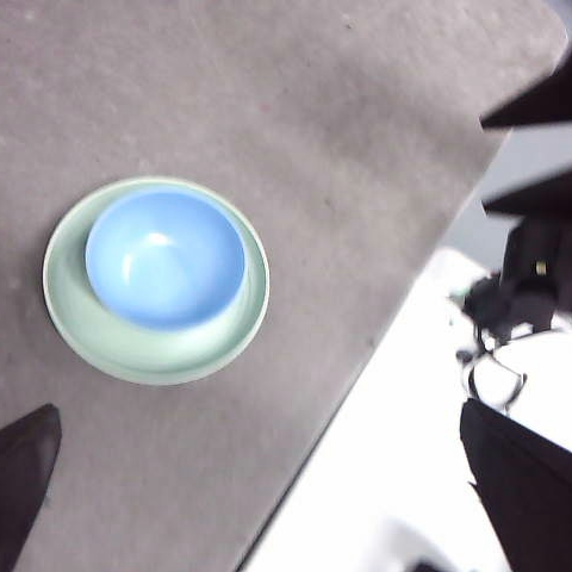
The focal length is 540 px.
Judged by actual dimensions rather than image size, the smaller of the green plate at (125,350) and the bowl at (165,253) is the bowl.
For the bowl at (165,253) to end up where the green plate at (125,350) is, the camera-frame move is 3 centimetres to the left, 9 centimetres down and 4 centimetres back.
